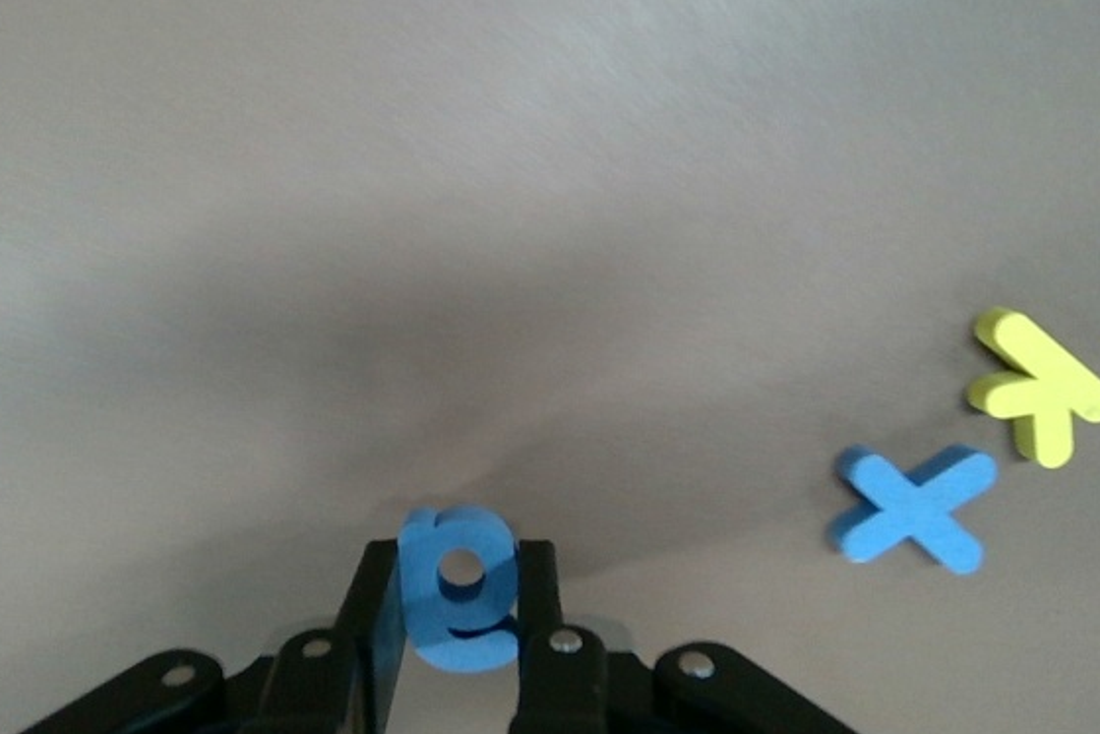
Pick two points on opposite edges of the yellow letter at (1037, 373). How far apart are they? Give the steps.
Actual span ≈ 2.0 cm
Edge pixels: (996, 418), (1063, 346)
Span in the image = √((1063 − 996)² + (418 − 346)²) = 98 px
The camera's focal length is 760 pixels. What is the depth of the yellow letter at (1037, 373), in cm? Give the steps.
Depth = focal length × actual span ÷ span in the image = 760 × 2.0 ÷ 98 = 15.5 cm
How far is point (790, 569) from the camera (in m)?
0.174
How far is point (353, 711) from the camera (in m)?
0.107
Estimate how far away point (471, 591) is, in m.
0.153
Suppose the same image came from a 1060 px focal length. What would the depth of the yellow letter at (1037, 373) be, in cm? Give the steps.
Depth = focal length × actual span ÷ span in the image = 1060 × 2.0 ÷ 98 = 21.6 cm
